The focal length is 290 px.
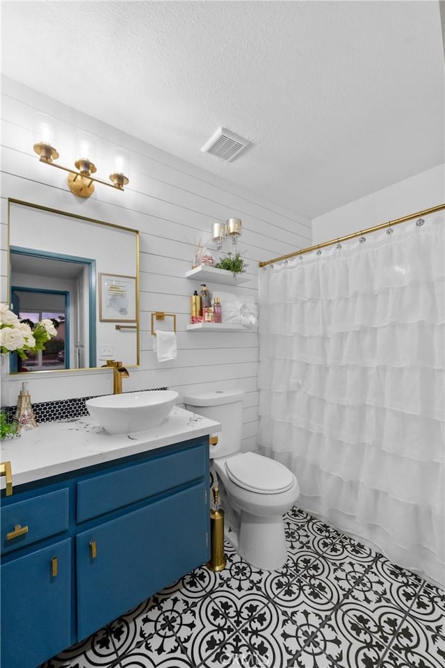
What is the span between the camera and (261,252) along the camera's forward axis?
251 centimetres

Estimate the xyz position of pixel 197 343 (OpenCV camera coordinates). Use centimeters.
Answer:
(-18, 7, 209)

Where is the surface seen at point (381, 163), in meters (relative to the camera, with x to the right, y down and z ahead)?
(1.11, -1.19, 2.05)

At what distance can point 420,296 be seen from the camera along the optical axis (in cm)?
154

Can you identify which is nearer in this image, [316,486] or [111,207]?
[111,207]

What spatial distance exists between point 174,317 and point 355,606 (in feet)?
5.82

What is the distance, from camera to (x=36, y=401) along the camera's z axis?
4.72 feet

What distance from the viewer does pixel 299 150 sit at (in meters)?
1.96

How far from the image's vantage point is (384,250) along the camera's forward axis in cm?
169

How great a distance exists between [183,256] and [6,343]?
47.3 inches

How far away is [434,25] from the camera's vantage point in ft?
3.85

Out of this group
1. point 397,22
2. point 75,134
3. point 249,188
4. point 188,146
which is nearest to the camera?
point 397,22

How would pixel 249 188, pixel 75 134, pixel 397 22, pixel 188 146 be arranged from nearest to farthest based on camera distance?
pixel 397 22, pixel 75 134, pixel 188 146, pixel 249 188

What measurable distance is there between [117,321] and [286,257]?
4.38 ft

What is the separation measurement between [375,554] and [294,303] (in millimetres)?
1625

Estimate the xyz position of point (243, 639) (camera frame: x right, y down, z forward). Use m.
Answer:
(0.09, 1.28, 1.23)

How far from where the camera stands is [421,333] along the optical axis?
154 centimetres

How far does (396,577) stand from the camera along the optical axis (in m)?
1.54

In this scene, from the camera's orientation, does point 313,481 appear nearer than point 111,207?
No

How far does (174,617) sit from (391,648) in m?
0.91

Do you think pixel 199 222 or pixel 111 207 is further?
pixel 199 222

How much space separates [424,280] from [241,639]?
1861 mm

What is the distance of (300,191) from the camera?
8.01ft
